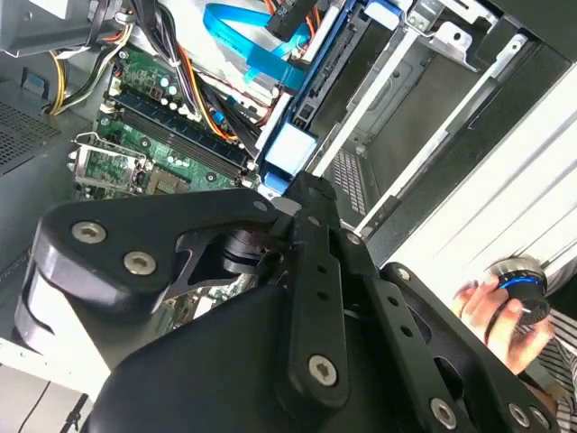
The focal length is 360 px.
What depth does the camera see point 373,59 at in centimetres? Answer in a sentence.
The estimated depth of point 373,59 from the camera is 18.4 centimeters.
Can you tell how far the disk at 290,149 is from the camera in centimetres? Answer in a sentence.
The picture puts the disk at 290,149 at a depth of 20.8 centimeters.
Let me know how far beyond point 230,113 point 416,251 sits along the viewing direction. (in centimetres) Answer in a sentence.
The extra depth of point 416,251 over point 230,113 is 14.3 centimeters.
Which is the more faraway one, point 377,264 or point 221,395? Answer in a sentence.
Measured from the camera, the farther of point 377,264 and point 221,395 is point 377,264.
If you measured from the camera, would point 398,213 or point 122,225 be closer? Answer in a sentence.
Measured from the camera, the closer of point 398,213 and point 122,225 is point 122,225.
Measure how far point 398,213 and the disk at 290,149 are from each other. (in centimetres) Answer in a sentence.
The Euclidean distance from point 398,213 to the disk at 290,149 measures 7.3 centimeters.
